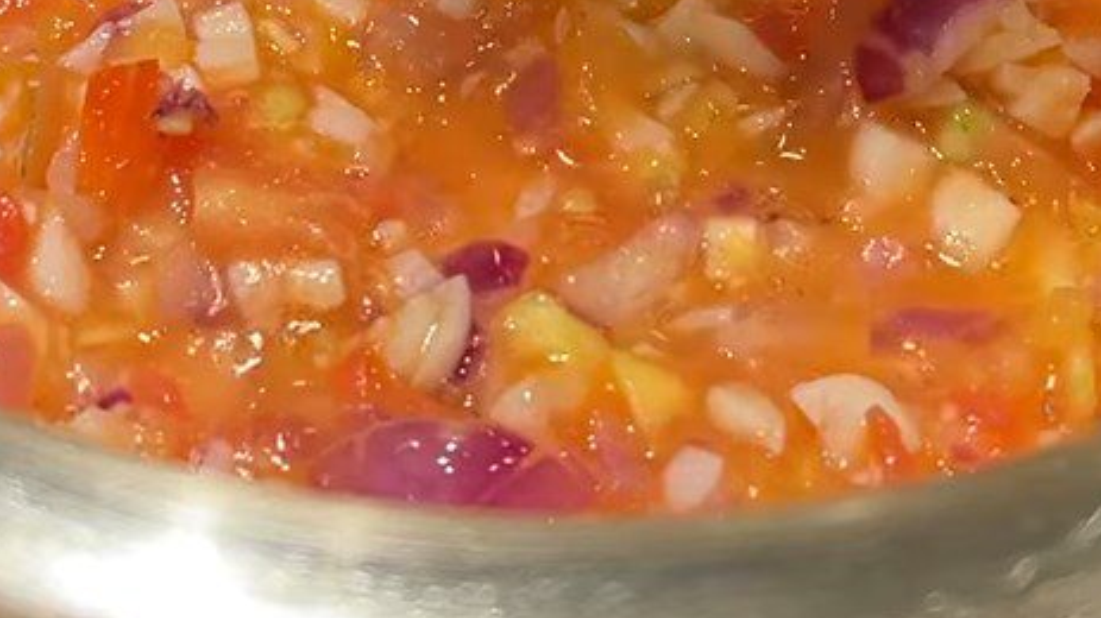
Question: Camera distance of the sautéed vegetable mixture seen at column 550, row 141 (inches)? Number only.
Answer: 14.2

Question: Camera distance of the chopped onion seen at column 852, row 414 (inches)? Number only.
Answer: 13.0

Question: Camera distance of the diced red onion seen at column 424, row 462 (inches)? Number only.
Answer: 12.4

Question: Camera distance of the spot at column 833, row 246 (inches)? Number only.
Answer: 13.8

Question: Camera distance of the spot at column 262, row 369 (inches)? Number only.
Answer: 13.3

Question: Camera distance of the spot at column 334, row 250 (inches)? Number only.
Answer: 13.7

